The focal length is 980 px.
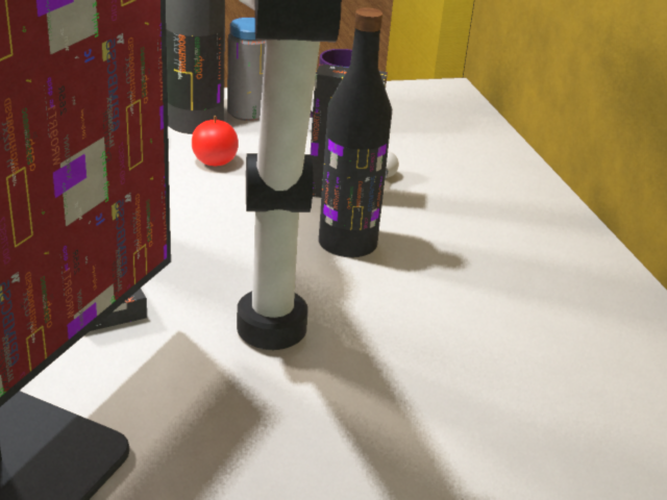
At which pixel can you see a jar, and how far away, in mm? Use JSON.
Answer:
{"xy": [245, 70], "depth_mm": 1475}

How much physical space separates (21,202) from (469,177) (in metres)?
0.78

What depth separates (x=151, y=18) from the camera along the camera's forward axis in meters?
0.87

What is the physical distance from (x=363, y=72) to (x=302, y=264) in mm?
246

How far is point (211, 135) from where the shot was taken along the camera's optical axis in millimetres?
1353

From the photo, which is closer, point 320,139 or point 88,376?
point 88,376

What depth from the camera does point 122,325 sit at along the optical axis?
1.07 metres

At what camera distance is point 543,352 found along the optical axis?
42.47 inches

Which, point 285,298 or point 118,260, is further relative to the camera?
point 285,298

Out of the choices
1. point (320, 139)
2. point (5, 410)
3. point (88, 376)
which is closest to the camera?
point (5, 410)

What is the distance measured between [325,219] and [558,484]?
0.45m

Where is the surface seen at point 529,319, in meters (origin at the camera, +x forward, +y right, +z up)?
(1.130, 0.227, -0.080)

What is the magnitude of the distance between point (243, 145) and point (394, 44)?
1345 millimetres

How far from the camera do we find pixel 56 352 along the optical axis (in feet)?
2.91

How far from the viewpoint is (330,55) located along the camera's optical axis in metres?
1.51

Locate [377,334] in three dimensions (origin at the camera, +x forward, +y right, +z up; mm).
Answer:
(1085, 49, -94)

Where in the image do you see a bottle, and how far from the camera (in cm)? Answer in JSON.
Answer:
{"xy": [356, 148], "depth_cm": 113.3}

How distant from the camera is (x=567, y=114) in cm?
140.2

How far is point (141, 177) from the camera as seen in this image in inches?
36.69
